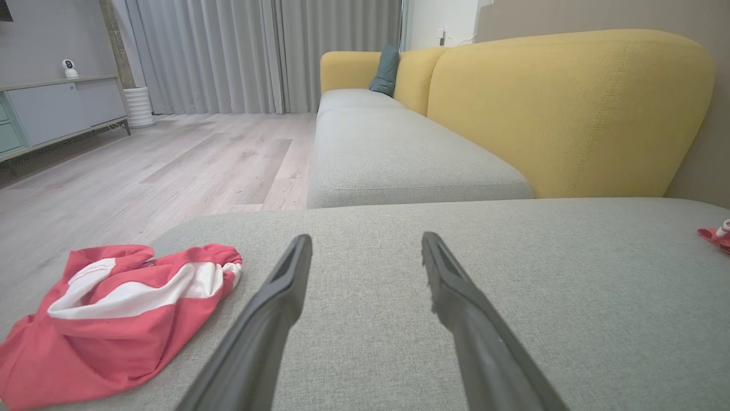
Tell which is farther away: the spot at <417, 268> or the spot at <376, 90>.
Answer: the spot at <376, 90>
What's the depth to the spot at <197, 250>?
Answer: 0.267 metres
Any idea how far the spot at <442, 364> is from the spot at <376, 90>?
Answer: 2.430 metres
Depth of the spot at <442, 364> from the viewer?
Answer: 0.219 metres
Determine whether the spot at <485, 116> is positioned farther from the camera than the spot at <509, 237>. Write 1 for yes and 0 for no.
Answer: 1
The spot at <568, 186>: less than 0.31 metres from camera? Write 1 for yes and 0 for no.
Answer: 0
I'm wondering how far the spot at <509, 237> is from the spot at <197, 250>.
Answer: 0.370 metres
